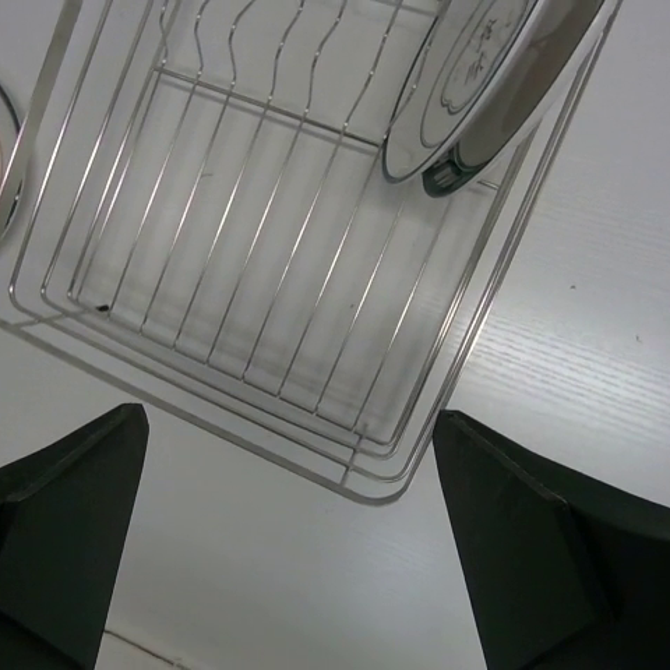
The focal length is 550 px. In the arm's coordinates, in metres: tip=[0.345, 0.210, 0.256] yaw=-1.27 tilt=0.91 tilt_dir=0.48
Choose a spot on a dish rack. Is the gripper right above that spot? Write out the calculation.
Dish rack: at (217, 254)
Going straight down, the gripper lands at: (371, 382)
Offset right in the picture ≈ -0.119 m
Offset up in the picture ≈ 0.101 m
Picture right, in the arm's axes = (cos(yaw), sin(yaw)) = (cos(-1.27), sin(-1.27)) = (0.296, -0.955)
Picture up, in the arm's axes = (-sin(yaw), cos(yaw)) = (0.955, 0.296)
Move = offset right · picture right + offset up · picture up = -0.119 · (0.296, -0.955) + 0.101 · (0.955, 0.296) = (0.061, 0.144) m
Target = tip + move = (0.345, 0.210) + (0.061, 0.144) = (0.406, 0.354) m
Distance to move = √(0.061² + 0.144²) = 0.156 m
Lined up (within 0.02 m)? 0.156 ≥ 0.02, so no
